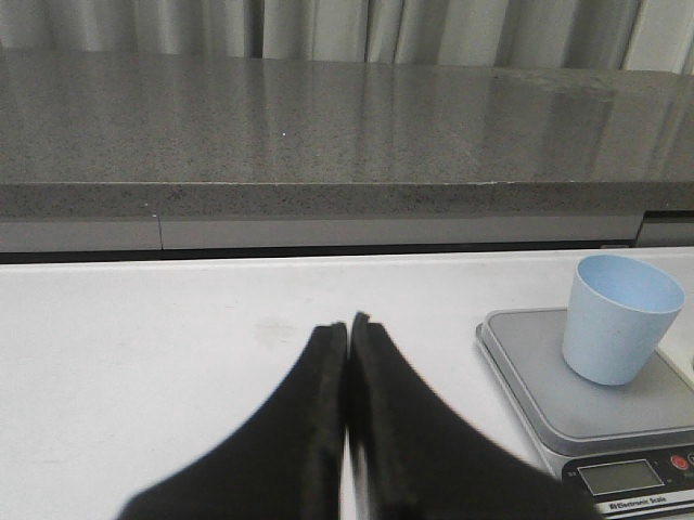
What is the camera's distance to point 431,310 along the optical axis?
546mm

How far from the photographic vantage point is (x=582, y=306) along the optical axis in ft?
1.28

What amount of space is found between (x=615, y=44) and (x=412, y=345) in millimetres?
1012

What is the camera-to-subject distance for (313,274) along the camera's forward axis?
0.59 metres

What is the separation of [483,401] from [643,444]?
0.12 m

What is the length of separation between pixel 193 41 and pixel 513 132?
67.5 centimetres

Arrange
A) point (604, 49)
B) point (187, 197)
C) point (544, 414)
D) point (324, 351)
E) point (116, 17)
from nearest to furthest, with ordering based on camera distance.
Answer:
point (324, 351) < point (544, 414) < point (187, 197) < point (116, 17) < point (604, 49)

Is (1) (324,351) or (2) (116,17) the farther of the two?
(2) (116,17)

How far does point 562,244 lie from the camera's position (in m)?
0.68

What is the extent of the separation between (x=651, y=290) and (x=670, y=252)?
1.092 ft

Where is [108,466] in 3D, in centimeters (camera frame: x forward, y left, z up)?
(37.3, 16.6, -16.0)

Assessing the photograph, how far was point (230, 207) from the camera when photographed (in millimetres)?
573

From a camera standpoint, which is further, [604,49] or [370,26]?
[604,49]

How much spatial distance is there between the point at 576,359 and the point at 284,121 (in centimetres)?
49.2

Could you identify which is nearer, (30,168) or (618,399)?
(618,399)

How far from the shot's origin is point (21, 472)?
0.36 m

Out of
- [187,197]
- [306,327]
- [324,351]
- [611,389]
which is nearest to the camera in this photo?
[324,351]

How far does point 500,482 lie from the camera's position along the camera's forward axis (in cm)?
6.2

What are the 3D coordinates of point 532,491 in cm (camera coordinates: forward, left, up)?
(6.1, -2.1, -2.9)

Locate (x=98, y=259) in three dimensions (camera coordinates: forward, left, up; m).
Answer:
(0.593, 0.277, -0.026)

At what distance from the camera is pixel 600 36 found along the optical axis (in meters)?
1.19

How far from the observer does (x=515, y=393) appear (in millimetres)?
419

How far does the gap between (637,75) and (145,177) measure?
106.9cm
